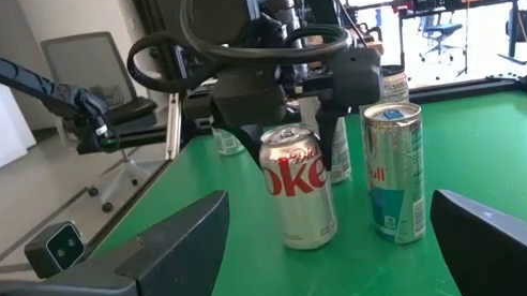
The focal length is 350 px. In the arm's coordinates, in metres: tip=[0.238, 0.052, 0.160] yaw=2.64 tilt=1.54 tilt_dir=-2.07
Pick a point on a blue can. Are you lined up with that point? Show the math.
Blue can: pixel (394, 173)
Where the gripper would land if it went straight down: below the picture
Gap right in the picture ≈ 0.060 m
Gap up in the picture ≈ 0.204 m
Picture right, in the arm's axes = (cos(yaw), sin(yaw)) = (cos(2.64), sin(2.64)) = (-0.877, 0.481)
Picture up, in the arm's axes = (-sin(yaw), cos(yaw)) = (-0.481, -0.877)
Move = gap right * picture right + gap up * picture up = 0.060 * (-0.877, 0.481) + 0.204 * (-0.481, -0.877) = (-0.151, -0.150) m
Target = tip + move = (0.238, 0.052) + (-0.151, -0.150) = (0.087, -0.098) m
Distance to move = sqrt((-0.151)^2 + (-0.150)^2) = 0.213 m
Lined up (within 0.02 m)? 0.213 >= 0.02, so no
